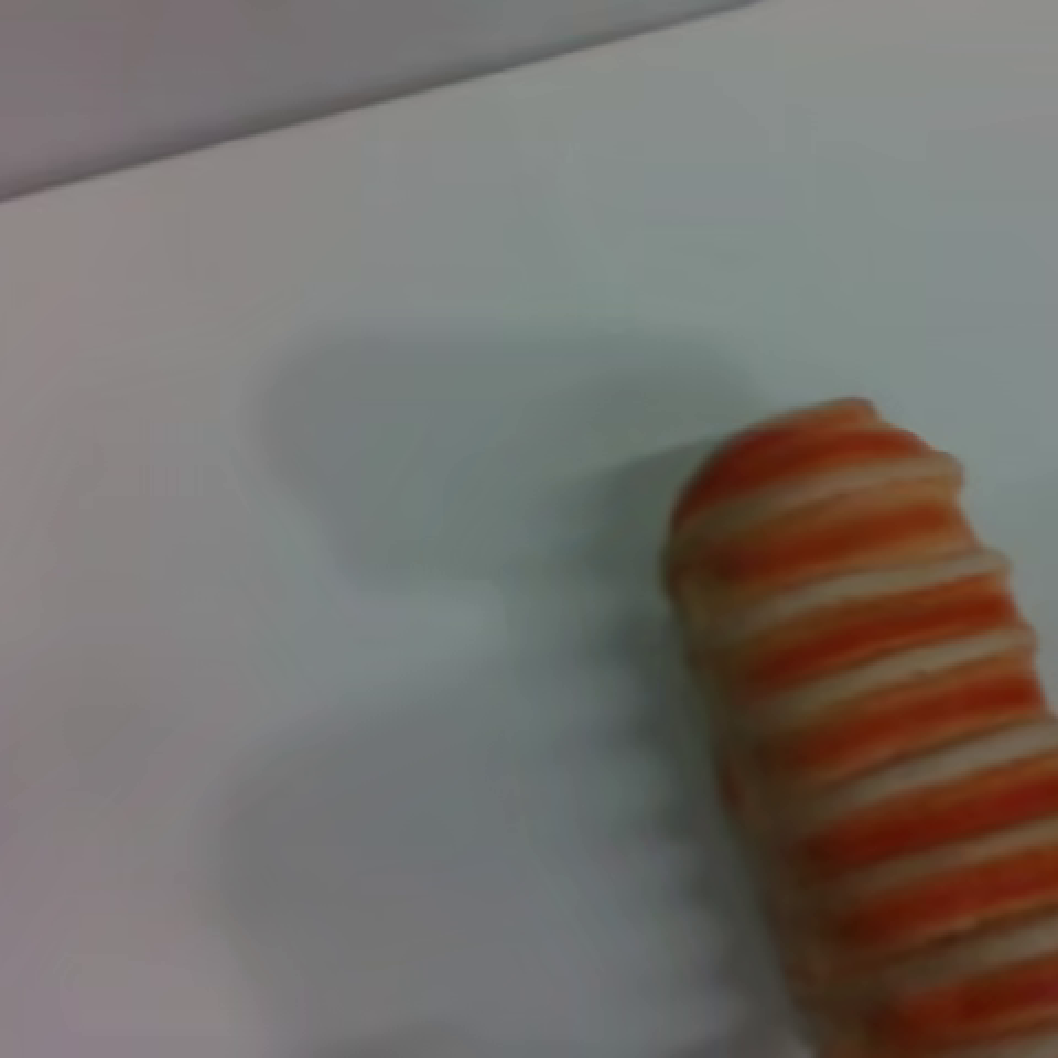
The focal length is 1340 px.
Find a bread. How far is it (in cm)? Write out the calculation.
Pixel: (895, 750)
Opposite edges: (733, 815), (1050, 708)
Size in pixels = √((1050 - 733)² + (815 - 708)²) = 335 px
Actual size ≈ 5.8 cm
Depth = focal length · actual size / size in pixels = 1340 · 5.8 / 335 = 23.2 cm
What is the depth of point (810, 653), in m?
0.23
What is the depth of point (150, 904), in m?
0.26
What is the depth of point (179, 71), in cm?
28.7
